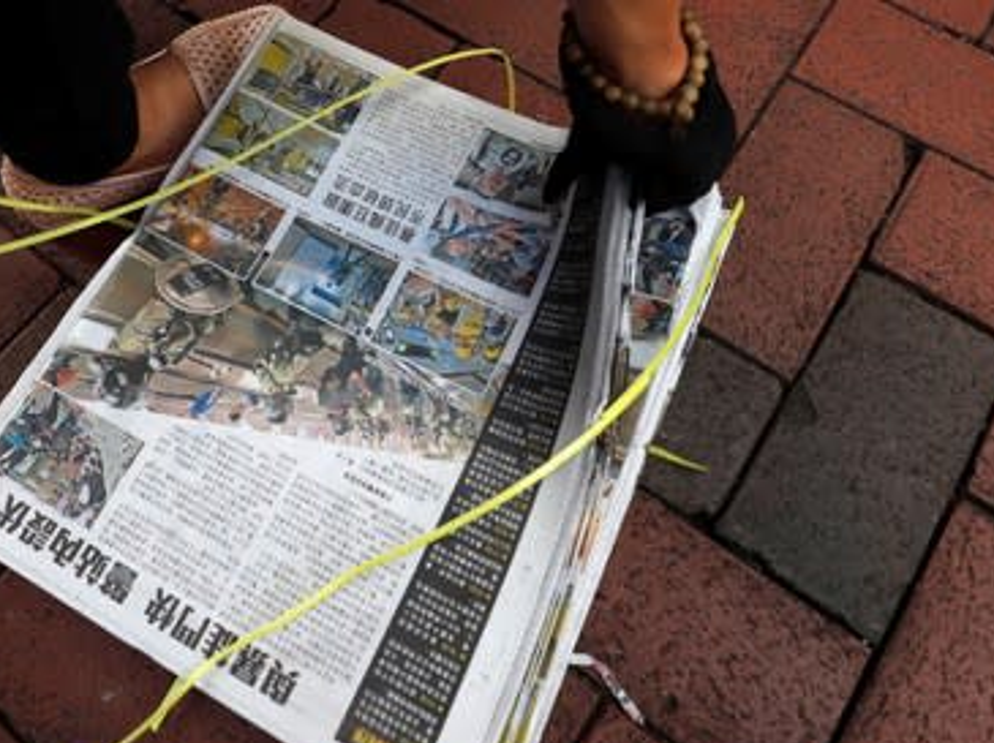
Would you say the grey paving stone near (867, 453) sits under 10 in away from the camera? No
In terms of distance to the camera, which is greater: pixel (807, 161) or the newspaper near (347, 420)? Farther: pixel (807, 161)
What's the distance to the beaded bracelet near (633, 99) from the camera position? Looks like 19.4 in.
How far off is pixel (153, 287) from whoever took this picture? 23.6 in or so.
